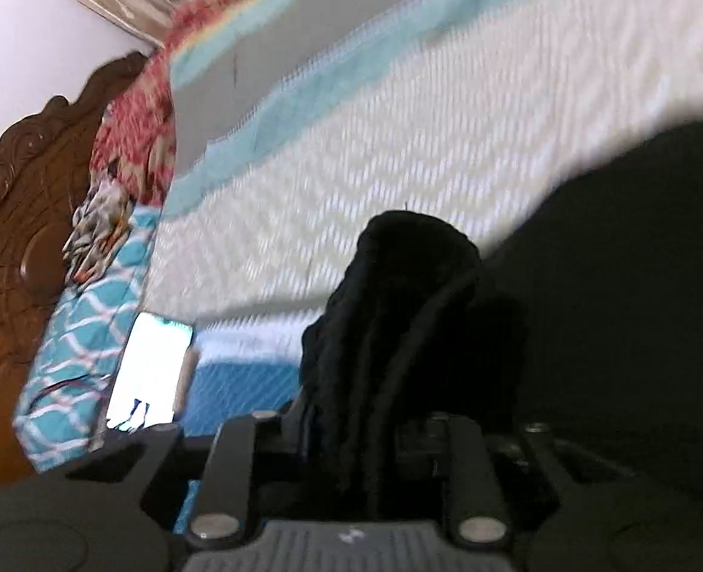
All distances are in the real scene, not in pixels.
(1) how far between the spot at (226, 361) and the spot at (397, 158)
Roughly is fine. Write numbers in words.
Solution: Twenty-eight centimetres
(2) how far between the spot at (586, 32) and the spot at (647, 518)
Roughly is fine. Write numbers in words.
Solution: Thirty-seven centimetres
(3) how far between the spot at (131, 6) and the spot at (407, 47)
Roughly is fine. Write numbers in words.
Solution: One hundred forty-one centimetres
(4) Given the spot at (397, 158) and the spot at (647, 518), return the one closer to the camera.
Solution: The spot at (647, 518)
